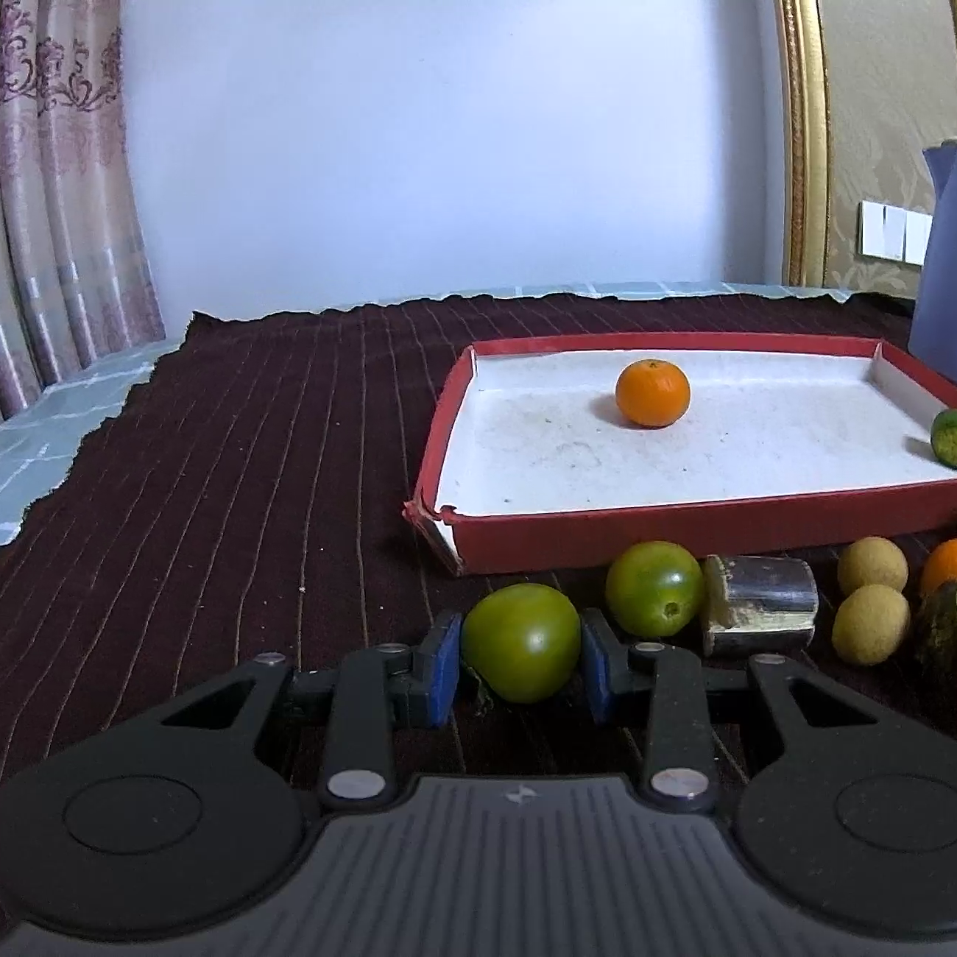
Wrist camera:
If the two objects were actually the same size, which would look smaller in the image, the orange at 652,392 or the green tomato at 521,642?
A) the orange B) the green tomato
-> A
If a radar at the camera scanned the scene, which of the orange at 652,392 or the green tomato at 521,642 would give the shorter echo delay?
A) the orange B) the green tomato
-> B
In an unaltered print of this photo, which half, left or right, should you tell a friend to check for the part of the red tray at 708,519?
A) right B) left
-> A
